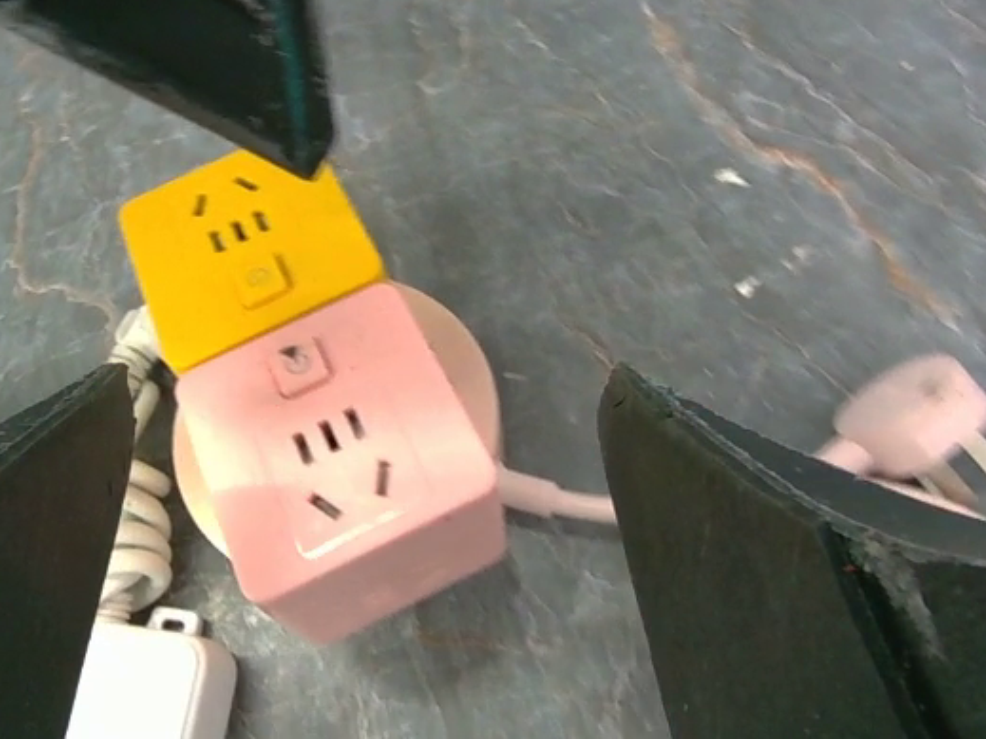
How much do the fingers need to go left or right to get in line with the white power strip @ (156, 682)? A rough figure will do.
My estimate is 6 cm to the left.
